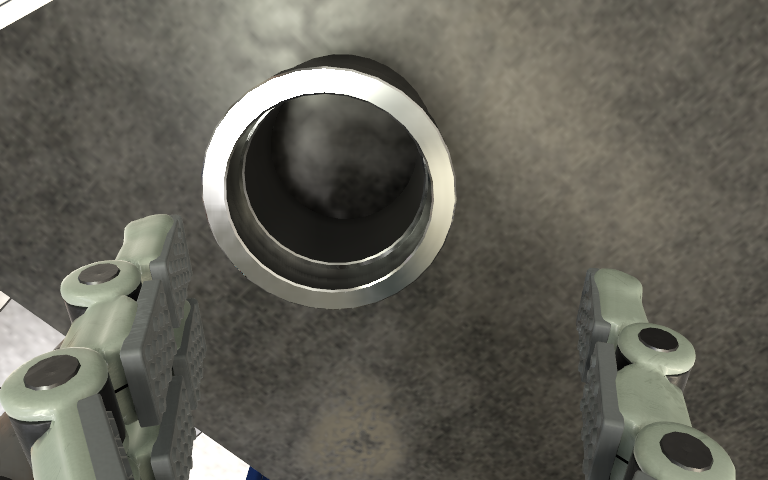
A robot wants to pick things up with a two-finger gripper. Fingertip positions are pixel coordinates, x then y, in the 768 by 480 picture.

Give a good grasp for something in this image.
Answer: [[392, 195], [464, 217]]

